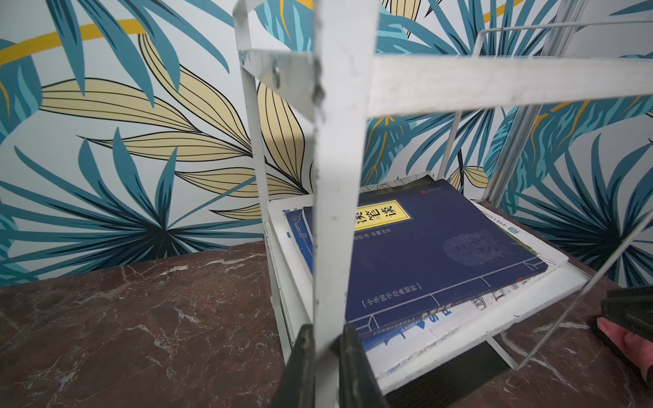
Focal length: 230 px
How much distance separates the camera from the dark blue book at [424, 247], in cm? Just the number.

19.9

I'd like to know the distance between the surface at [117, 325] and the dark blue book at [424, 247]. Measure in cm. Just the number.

46.9

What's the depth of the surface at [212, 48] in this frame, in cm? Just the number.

36.0

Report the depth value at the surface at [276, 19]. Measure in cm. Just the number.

36.8

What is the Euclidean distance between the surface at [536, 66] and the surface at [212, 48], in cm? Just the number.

42.7

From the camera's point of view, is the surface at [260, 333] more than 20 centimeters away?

Yes

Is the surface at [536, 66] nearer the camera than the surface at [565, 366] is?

Yes

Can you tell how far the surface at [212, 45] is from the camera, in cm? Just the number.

35.7

